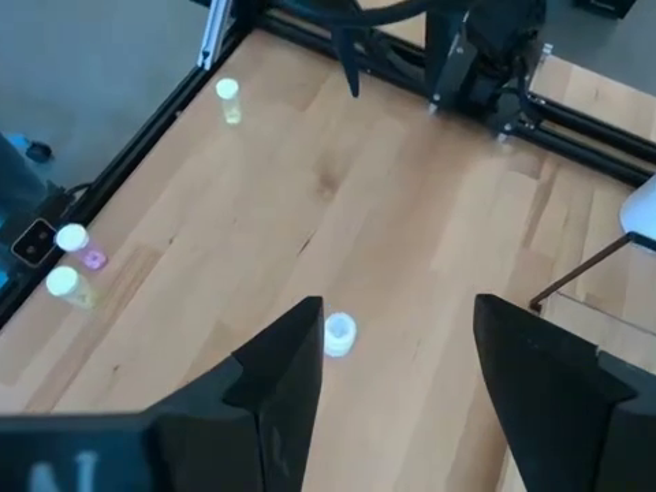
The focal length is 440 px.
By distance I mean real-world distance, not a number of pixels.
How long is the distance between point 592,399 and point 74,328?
520 millimetres

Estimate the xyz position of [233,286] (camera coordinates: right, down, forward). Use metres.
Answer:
(-0.105, 0.045, 0.504)

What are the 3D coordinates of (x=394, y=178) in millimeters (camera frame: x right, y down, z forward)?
(88, -89, 575)

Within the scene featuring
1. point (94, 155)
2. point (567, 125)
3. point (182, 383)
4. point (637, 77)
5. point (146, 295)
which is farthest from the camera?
point (637, 77)

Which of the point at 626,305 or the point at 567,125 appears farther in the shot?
the point at 567,125

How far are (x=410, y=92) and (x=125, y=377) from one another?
517mm

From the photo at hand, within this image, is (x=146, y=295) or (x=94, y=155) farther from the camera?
(x=94, y=155)

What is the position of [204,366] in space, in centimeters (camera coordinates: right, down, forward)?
(-12.6, 12.4, 46.6)

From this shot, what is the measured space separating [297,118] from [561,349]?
1.894 ft

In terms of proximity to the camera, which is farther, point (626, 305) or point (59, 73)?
point (59, 73)

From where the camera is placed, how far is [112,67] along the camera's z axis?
164.2 centimetres

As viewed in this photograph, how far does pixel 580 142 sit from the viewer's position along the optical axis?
59.8cm

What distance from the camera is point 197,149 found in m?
0.581

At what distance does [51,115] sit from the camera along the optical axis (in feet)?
5.066

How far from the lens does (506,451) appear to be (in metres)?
0.406

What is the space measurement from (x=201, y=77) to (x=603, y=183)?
584 millimetres

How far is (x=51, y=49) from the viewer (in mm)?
1666

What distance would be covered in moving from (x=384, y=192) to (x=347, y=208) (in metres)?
0.055

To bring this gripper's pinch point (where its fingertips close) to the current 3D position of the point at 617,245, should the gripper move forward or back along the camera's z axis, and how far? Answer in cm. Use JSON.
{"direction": "forward", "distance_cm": 25.1}

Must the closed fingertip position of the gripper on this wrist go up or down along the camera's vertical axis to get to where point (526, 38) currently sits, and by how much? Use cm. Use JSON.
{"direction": "up", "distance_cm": 25.9}

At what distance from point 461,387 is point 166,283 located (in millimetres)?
342

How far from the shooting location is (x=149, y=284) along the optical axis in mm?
502

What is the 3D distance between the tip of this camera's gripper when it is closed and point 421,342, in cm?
39.5

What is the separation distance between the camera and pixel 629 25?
1970 millimetres

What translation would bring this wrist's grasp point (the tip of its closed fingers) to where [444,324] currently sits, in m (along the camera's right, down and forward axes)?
(0.114, 0.072, 0.385)

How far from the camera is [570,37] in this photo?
6.244 ft

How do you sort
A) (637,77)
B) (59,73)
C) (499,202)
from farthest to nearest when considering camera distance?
(637,77)
(59,73)
(499,202)
